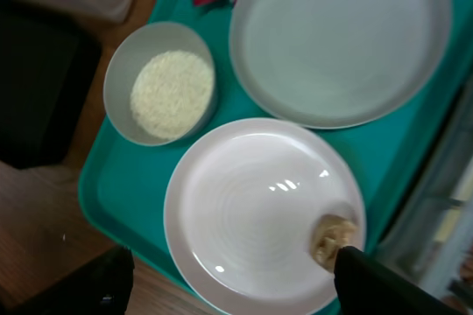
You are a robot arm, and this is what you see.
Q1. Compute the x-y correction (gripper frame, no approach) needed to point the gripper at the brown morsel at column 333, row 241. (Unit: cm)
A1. Right 8.5 cm, down 9.6 cm.

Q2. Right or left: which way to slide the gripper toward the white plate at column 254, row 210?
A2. Right.

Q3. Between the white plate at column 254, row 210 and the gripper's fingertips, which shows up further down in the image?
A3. The gripper's fingertips.

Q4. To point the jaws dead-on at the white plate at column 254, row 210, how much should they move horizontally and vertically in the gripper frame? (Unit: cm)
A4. Right 2.0 cm, down 9.4 cm.

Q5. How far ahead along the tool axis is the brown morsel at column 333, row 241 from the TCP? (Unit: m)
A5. About 0.119 m.

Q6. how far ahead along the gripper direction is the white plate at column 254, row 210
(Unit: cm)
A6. About 16.1 cm.

